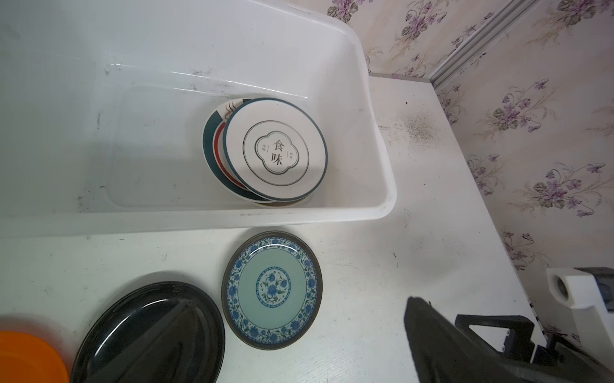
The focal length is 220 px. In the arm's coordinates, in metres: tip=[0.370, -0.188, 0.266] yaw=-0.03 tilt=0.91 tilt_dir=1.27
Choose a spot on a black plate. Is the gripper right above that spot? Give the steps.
Black plate: pixel (156, 338)
Going straight down, the gripper lands at: (246, 293)
Gap right in the image ≈ -0.054 m
Gap up in the image ≈ -0.006 m
Image right, in the arm's axes = (cos(yaw), sin(yaw)) = (cos(-0.03), sin(-0.03)) = (1.000, -0.030)
Image up, in the arm's axes = (-sin(yaw), cos(yaw)) = (0.030, 1.000)
Move = gap right · image right + gap up · image up = -0.054 · (1.000, -0.030) + (-0.006) · (0.030, 1.000) = (-0.054, -0.004) m
New position = tip + move = (0.370, -0.188) + (-0.054, -0.004) = (0.316, -0.192) m
Length of the move = √((-0.054)² + (-0.004)²) = 0.054 m
Lined up (within 0.02 m)? 0.054 ≥ 0.02, so no
